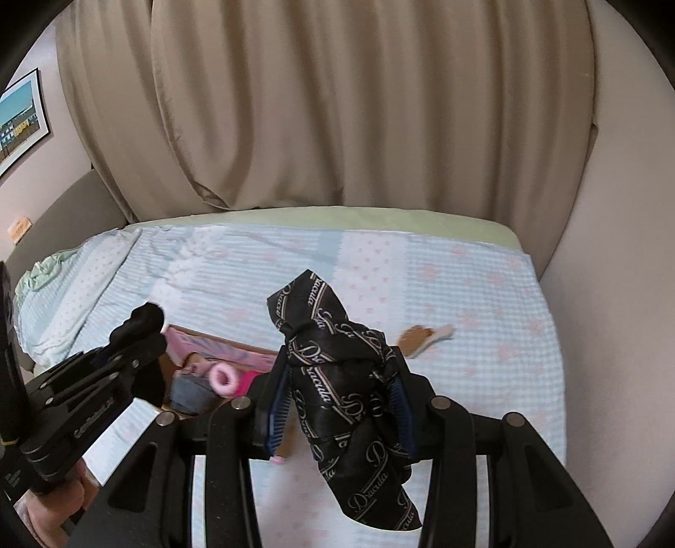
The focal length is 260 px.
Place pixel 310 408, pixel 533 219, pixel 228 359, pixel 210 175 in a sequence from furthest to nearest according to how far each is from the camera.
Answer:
pixel 210 175
pixel 533 219
pixel 228 359
pixel 310 408

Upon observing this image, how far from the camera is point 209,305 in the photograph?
0.601m

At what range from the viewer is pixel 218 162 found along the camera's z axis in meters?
0.753

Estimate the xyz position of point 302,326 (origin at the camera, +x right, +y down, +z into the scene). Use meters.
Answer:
(-0.014, 0.017, 0.108)

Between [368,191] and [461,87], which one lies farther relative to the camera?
[368,191]

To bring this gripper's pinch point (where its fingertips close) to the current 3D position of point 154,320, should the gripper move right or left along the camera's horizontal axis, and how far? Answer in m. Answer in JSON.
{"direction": "left", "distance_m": 0.130}

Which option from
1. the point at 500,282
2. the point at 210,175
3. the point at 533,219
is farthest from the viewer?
the point at 210,175

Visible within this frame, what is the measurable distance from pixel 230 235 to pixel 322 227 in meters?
0.306

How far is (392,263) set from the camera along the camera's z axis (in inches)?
23.73

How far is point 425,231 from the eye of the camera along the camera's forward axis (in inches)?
26.43

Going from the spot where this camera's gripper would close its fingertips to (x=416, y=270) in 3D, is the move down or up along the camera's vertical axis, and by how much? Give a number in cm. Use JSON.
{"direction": "up", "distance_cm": 7.1}

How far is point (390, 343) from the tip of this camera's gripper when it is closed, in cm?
36.7

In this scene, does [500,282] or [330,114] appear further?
[330,114]

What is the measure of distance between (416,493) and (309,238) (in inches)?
25.19

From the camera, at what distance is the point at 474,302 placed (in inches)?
19.72

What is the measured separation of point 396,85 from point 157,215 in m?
1.163

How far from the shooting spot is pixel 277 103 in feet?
2.030

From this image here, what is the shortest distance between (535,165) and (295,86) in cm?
73.7

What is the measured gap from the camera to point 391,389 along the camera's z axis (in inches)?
3.90

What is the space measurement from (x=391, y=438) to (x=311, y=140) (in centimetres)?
80.0

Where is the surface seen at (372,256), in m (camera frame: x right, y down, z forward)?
(0.090, -0.072, 0.628)

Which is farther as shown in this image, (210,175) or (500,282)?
(210,175)

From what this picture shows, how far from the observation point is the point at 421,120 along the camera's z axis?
1.935 ft

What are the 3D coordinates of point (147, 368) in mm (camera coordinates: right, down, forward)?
(-139, 61, 147)

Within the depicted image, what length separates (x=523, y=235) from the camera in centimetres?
67.8

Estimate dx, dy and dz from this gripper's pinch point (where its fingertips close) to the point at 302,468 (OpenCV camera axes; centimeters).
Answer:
(-5.4, 25.9, 21.1)

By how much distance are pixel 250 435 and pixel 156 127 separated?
44.01 inches
